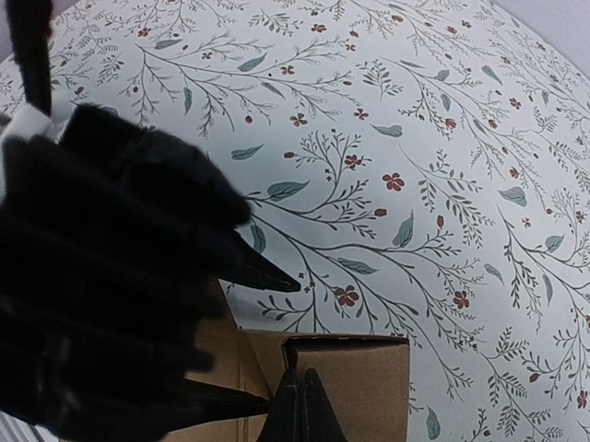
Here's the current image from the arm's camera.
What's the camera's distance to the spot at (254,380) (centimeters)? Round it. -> It's about 15 cm away.
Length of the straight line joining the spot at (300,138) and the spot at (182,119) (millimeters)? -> Roughly 106 mm in a straight line.
